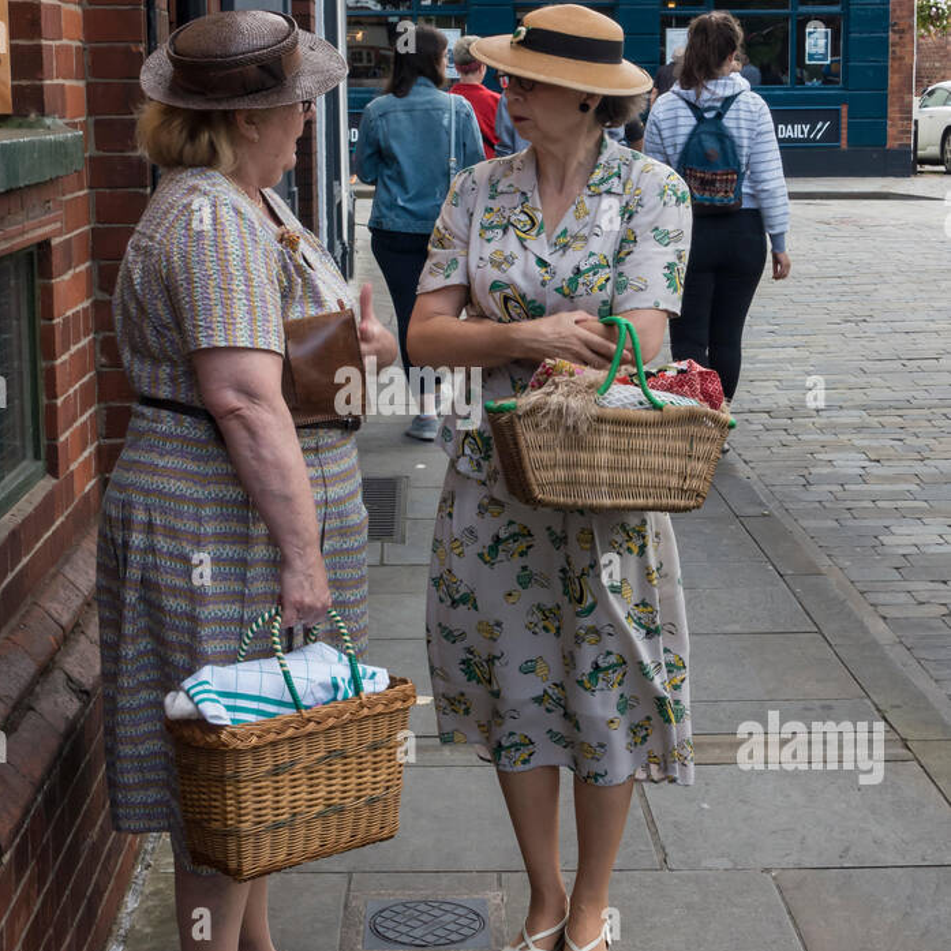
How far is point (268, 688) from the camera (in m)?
3.064
